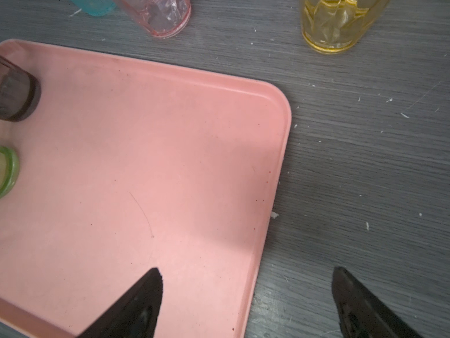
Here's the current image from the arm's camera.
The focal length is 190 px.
If the gripper was sweeping rightward in the camera view to line up with the short pink faceted tumbler seen at 159,8 and stopped now, which describes its error, overshot or stopped short?
overshot
Does dragging the salmon-pink tray seen at 150,146 rightward take it away from the middle of the image?
no
